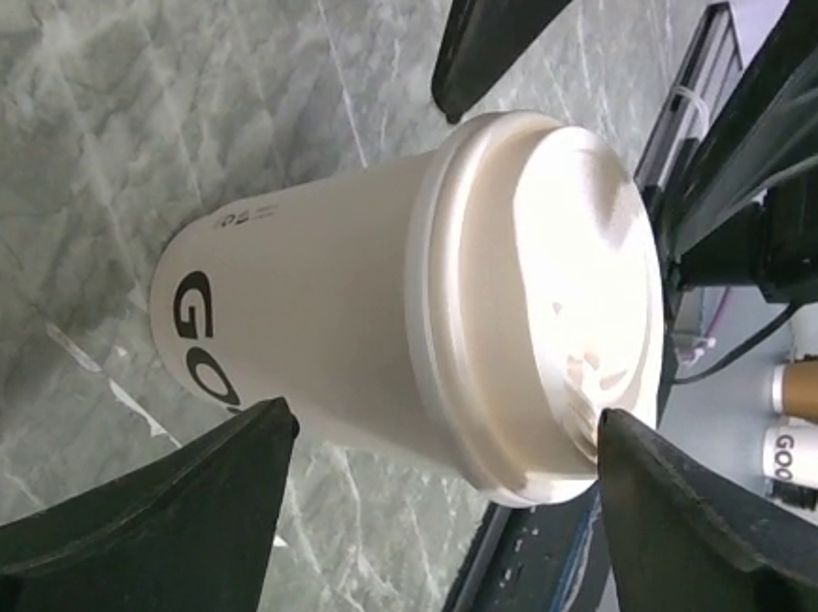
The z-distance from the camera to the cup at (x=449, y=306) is 136 millimeters.
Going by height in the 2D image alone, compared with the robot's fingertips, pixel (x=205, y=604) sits lower.
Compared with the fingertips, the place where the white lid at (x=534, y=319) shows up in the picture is higher.
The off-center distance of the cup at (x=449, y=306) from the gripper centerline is 2 millimeters right.
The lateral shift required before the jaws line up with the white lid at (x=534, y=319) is 18 millimeters right.
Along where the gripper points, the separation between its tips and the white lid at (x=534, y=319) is 10 millimeters.
